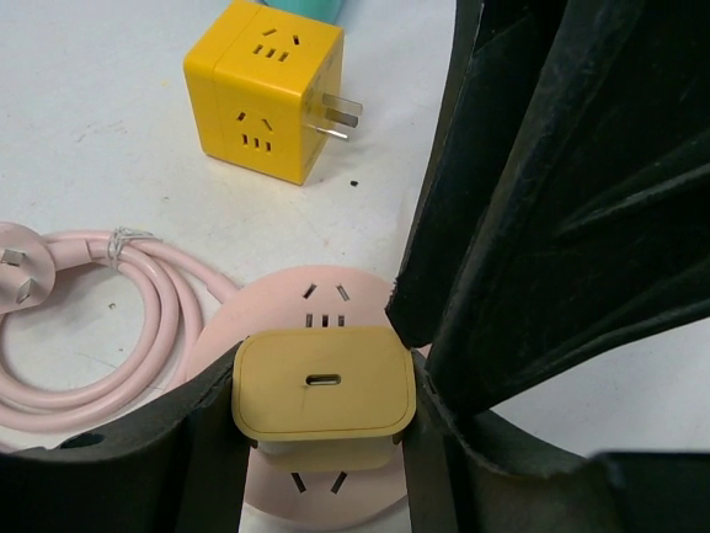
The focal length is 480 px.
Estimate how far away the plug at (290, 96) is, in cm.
22.7
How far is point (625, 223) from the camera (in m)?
0.076
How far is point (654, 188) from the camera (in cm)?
7.2
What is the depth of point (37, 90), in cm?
27.8
